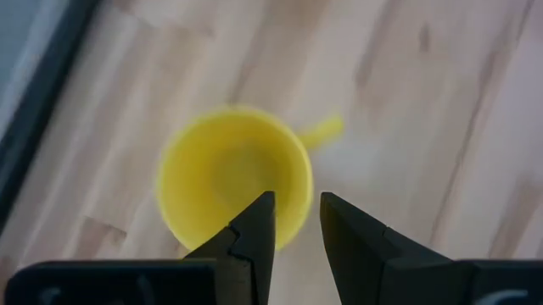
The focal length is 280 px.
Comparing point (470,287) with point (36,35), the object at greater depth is point (36,35).
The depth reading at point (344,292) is 0.08 m.
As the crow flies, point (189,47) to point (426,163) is 0.25 m.
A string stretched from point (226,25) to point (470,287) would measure 0.26 m.
